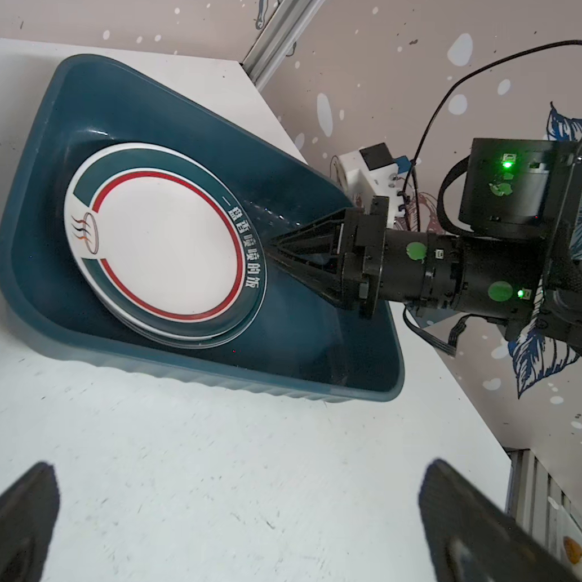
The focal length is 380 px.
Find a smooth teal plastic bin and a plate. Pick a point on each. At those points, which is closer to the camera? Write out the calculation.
Smooth teal plastic bin: pixel (309, 350), depth ~ 39.8 cm
Plate: pixel (163, 240), depth ~ 33.5 cm
Compare the depths: 33.5 < 39.8
Answer: plate
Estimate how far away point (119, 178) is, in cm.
33.2
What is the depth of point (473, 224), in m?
0.266
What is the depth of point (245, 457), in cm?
30.7
